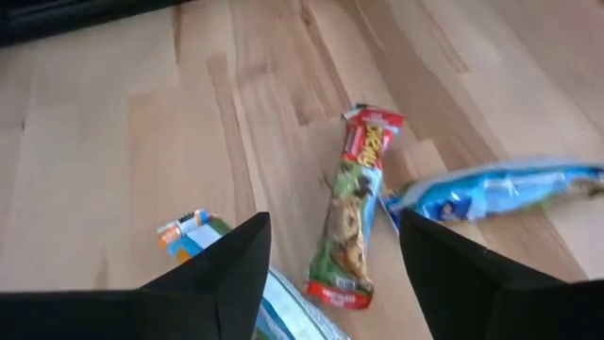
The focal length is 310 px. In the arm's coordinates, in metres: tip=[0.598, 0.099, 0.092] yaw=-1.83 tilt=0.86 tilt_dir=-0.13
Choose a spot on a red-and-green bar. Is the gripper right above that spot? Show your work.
Red-and-green bar: at (354, 212)
Going straight down, the gripper lands at: (344, 263)
Error right in the image ≈ 0.007 m
Error up in the image ≈ 0.028 m
Image right, in the arm's axes = (cos(yaw), sin(yaw)) = (cos(-1.83), sin(-1.83)) = (-0.256, -0.967)
Image up, in the arm's axes = (-sin(yaw), cos(yaw)) = (0.967, -0.256)
Move = error right * image right + error up * image up = 0.007 * (-0.256, -0.967) + 0.028 * (0.967, -0.256) = (0.025, -0.014) m
New position = tip + move = (0.598, 0.099) + (0.025, -0.014) = (0.623, 0.085) m
Distance to move = sqrt(0.025^2 + (-0.014)^2) = 0.029 m
Lined up (within 0.02 m)? 0.029 >= 0.02, so no
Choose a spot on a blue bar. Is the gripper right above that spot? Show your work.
Blue bar: at (500, 193)
Going straight down, the gripper lands at: (344, 263)
Error right in the image ≈ 0.093 m
Error up in the image ≈ 0.038 m
Image right, in the arm's axes = (cos(yaw), sin(yaw)) = (cos(-1.83), sin(-1.83)) = (-0.256, -0.967)
Image up, in the arm's axes = (-sin(yaw), cos(yaw)) = (0.967, -0.256)
Move = error right * image right + error up * image up = 0.093 * (-0.256, -0.967) + 0.038 * (0.967, -0.256) = (0.013, -0.100) m
New position = tip + move = (0.598, 0.099) + (0.013, -0.100) = (0.611, -0.001) m
Distance to move = sqrt(0.013^2 + (-0.100)^2) = 0.101 m
Lined up (within 0.02 m)? 0.101 >= 0.02, so no
